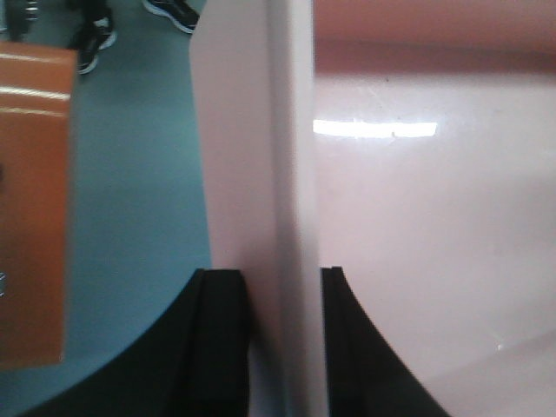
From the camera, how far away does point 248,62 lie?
10.9cm

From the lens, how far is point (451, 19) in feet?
0.703

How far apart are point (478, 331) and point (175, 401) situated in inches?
8.39

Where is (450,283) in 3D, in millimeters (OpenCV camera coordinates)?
(94, 50, 227)

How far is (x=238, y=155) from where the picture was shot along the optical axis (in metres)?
0.121

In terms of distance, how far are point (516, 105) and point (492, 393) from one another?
0.158 metres

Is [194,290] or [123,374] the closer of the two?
[123,374]

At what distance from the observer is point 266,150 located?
10.0 centimetres

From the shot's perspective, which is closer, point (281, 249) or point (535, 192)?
point (281, 249)

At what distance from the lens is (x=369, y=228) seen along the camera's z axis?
0.698 ft

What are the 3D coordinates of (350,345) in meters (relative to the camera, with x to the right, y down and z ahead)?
(0.015, 0.029, 0.079)

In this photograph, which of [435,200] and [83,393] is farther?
[435,200]

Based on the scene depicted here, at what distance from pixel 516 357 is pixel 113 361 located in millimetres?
238

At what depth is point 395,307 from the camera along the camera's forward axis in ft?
0.698

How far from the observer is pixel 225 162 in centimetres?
13.6

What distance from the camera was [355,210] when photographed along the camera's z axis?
0.211m

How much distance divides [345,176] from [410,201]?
0.040 metres
